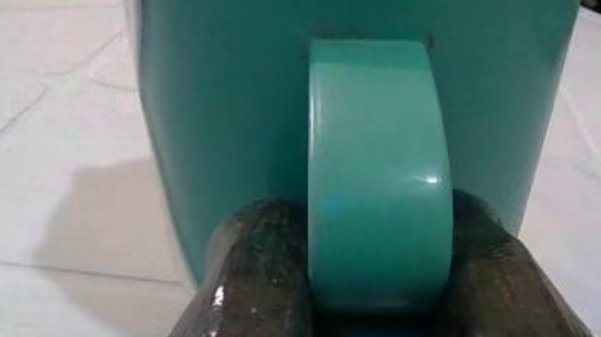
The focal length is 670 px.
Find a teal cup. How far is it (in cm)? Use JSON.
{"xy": [354, 13], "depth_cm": 8.4}
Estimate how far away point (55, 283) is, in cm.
15.7
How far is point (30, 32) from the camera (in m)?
0.274
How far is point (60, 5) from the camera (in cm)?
30.3
